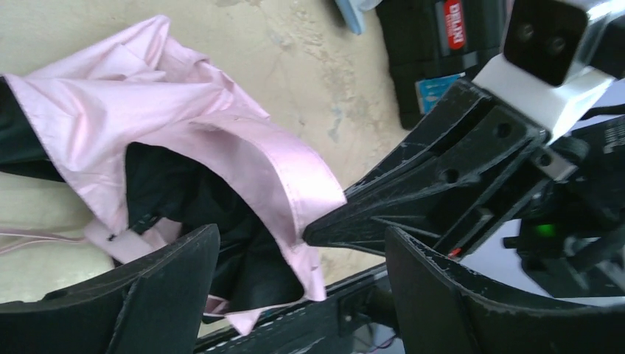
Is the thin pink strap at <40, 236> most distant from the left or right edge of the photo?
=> Right
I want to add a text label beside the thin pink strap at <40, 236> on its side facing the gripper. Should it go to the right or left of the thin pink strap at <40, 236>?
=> Right
